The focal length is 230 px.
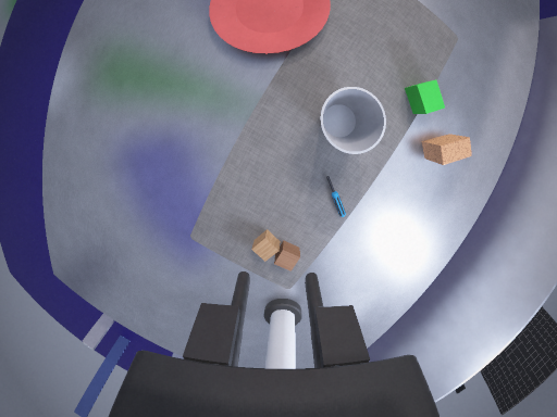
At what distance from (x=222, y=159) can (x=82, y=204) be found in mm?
426

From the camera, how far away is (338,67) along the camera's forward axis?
0.32 meters

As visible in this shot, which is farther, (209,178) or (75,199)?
(75,199)

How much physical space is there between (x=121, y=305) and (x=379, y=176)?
804mm

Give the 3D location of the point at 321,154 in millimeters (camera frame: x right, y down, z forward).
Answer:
(73, -92, 378)

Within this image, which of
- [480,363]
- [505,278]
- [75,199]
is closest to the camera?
[480,363]

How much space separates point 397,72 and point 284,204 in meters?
0.32

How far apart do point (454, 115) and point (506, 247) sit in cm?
34.9

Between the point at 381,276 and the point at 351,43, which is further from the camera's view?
the point at 381,276

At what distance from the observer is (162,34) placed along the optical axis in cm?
30.3

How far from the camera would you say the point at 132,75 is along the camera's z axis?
13.11 inches

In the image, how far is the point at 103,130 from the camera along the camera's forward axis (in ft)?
1.23

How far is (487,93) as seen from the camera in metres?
0.30

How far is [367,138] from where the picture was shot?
0.982ft

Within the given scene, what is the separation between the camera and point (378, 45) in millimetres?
298

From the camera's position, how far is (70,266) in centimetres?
53.6

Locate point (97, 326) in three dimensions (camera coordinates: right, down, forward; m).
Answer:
(-1.286, 0.838, 1.108)
